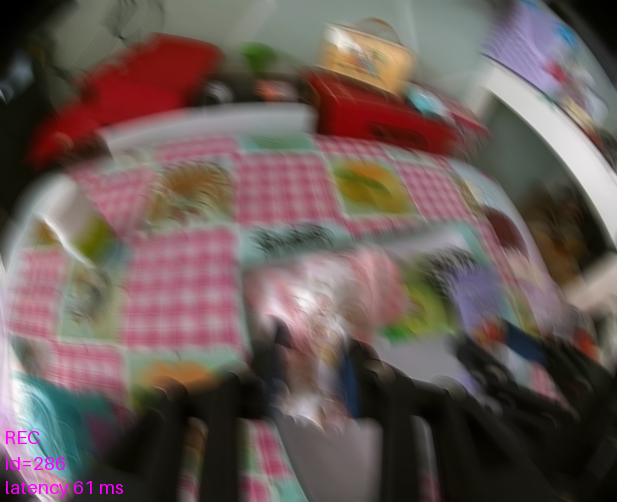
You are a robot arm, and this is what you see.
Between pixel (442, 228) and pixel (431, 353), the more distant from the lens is pixel (442, 228).
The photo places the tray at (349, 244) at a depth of 22 centimeters.
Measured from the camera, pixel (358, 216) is 27 centimeters away.
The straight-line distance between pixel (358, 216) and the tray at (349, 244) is 7 centimeters.
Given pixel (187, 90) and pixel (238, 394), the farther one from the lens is pixel (187, 90).
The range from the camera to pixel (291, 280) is 19 centimeters.
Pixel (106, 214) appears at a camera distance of 22 centimeters.
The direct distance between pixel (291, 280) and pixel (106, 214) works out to 26 centimeters.
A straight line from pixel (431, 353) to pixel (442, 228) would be 16 centimeters long.
